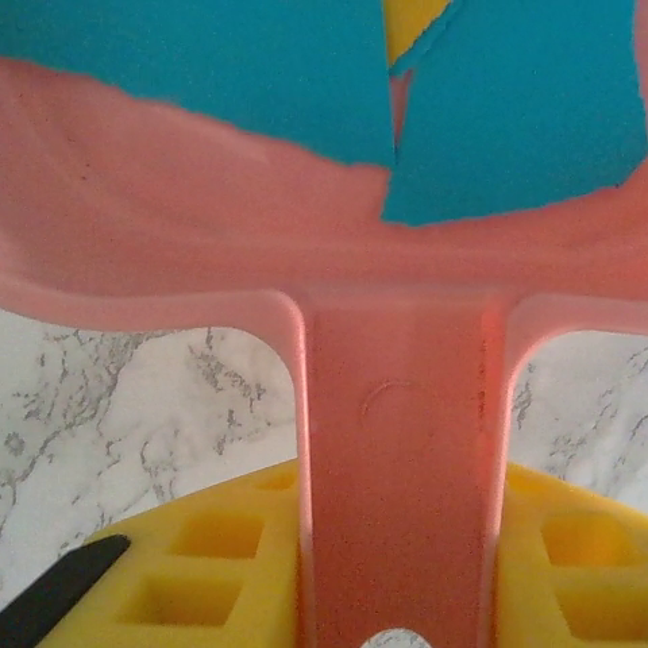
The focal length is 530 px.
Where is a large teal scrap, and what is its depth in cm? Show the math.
Pixel: (527, 114)
Endpoints: (407, 116), (639, 92)
Span in the image = sqrt((639 - 407)**2 + (116 - 92)**2) = 233 px
Real span ~ 3.9 cm
Distance from the camera = focal length * real span / span in the image = 530 * 3.9 / 233 = 8.9 cm
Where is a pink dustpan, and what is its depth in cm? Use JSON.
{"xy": [122, 215], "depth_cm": 8.6}
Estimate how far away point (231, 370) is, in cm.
11.3
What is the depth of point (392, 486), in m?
0.068
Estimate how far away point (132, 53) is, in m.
0.083
